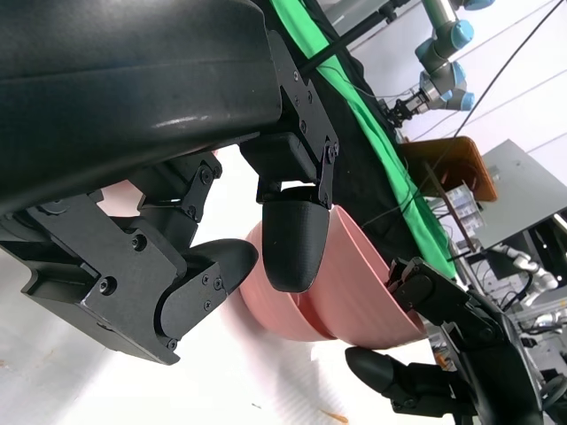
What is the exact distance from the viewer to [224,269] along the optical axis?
123 millimetres

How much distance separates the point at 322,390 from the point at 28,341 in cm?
24.8

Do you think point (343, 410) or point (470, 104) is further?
point (470, 104)

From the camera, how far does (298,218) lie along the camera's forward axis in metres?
0.14

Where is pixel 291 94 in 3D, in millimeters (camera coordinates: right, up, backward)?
(1, 39, -117)

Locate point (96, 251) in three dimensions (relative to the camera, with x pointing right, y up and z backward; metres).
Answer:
(-0.043, -0.009, -0.078)

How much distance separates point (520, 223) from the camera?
1308 mm

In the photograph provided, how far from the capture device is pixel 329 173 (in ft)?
0.49

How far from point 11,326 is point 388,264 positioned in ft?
3.32

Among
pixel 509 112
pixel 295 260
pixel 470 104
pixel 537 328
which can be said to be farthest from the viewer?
pixel 537 328

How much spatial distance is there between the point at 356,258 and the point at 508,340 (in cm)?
10.7

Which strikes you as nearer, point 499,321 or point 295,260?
point 295,260

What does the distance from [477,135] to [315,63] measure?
165.3cm

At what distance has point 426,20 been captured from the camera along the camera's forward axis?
169.6 centimetres

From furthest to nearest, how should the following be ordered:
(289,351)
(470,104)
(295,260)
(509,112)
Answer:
1. (509,112)
2. (470,104)
3. (289,351)
4. (295,260)

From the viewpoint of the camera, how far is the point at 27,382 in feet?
0.47

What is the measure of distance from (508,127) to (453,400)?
2255mm

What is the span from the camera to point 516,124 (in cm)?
204.7

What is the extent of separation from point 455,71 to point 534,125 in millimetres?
1196

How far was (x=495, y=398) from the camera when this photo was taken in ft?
0.74

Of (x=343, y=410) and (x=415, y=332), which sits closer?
(x=415, y=332)

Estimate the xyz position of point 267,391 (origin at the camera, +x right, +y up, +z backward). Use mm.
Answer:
(-15, -133, -260)

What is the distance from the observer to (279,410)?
0.849ft
